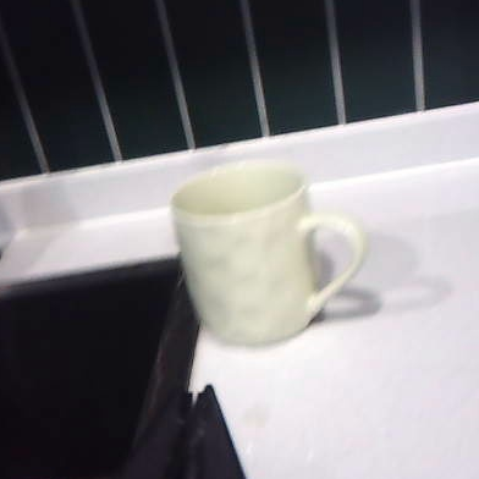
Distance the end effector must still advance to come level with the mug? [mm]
189 mm in the pointing direction.
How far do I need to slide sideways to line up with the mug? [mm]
3 mm right.
